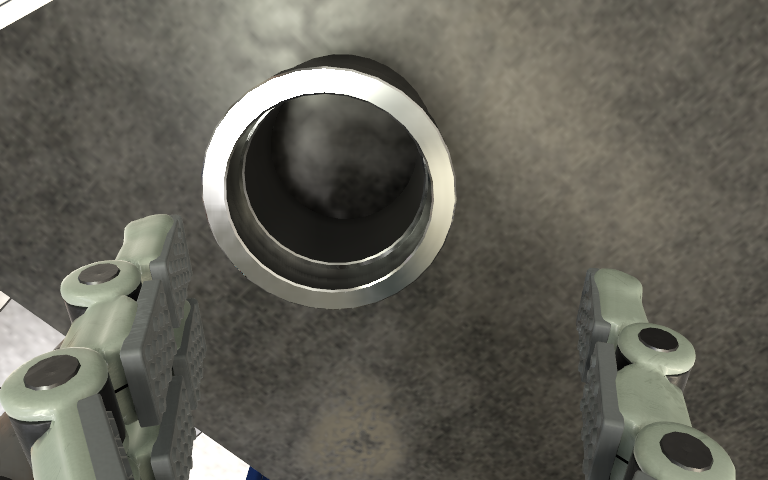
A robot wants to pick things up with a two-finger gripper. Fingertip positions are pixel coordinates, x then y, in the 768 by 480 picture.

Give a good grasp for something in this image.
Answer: [[392, 195], [464, 217]]

